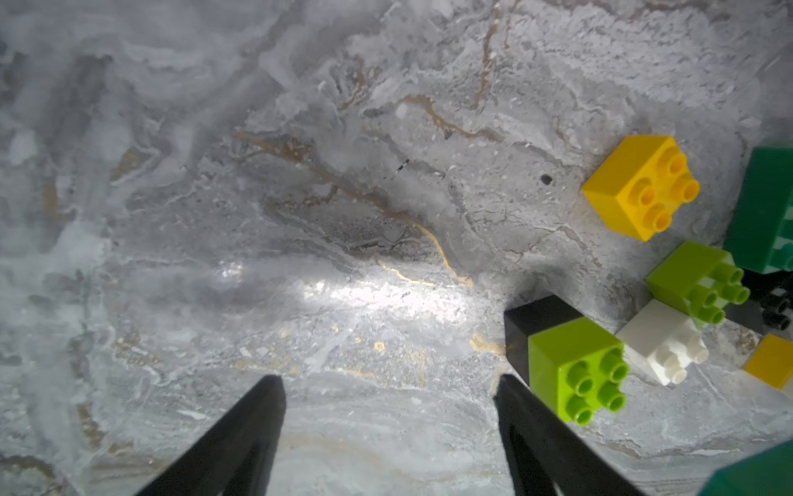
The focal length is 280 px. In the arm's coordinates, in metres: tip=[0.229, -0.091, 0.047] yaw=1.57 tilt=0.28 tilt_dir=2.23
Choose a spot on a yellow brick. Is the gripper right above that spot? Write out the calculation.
Yellow brick: at (642, 183)
Where the gripper would land: (372, 323)
Error right in the image ~ 0.112 m
Error up in the image ~ 0.062 m
Image right, in the arm's axes = (cos(yaw), sin(yaw)) = (cos(1.57), sin(1.57)) = (0.001, 1.000)
Image up, in the arm's axes = (-sin(yaw), cos(yaw)) = (-1.000, 0.001)
Move = error right * image right + error up * image up = 0.112 * (0.001, 1.000) + 0.062 * (-1.000, 0.001) = (-0.062, 0.112) m
New position = tip + move = (0.229, -0.091) + (-0.062, 0.112) = (0.167, 0.021) m
Distance to move = sqrt((-0.062)**2 + 0.112**2) = 0.128 m
Lined up (within 0.02 m)? 0.128 >= 0.02, so no
